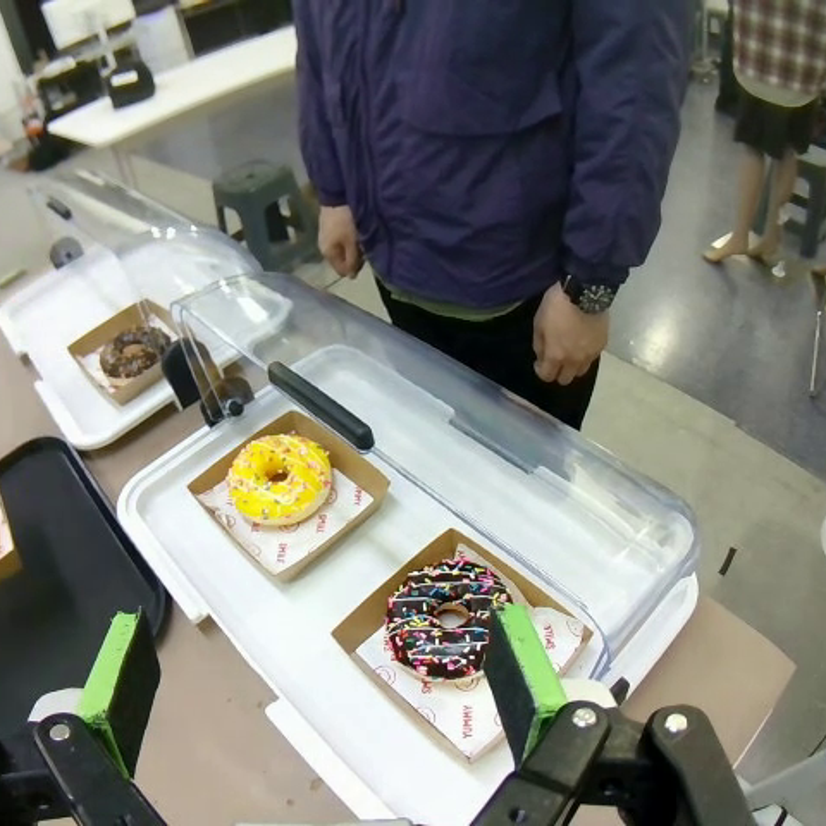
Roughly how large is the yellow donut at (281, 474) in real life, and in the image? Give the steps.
Physical size ≈ 9.3 cm
Edge pixels: (228, 480), (331, 480)
Apparent size = 331 - 228 = 103 px
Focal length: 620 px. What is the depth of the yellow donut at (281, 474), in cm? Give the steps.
Depth = focal length * physical size / apparent size = 620 * 9.3 / 103 = 56.0 cm
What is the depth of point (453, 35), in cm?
46.3
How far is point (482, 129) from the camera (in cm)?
52.1
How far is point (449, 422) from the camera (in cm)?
58.4
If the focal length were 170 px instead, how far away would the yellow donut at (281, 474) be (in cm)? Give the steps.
Depth = focal length * physical size / apparent size = 170 * 9.3 / 103 = 15.3 cm
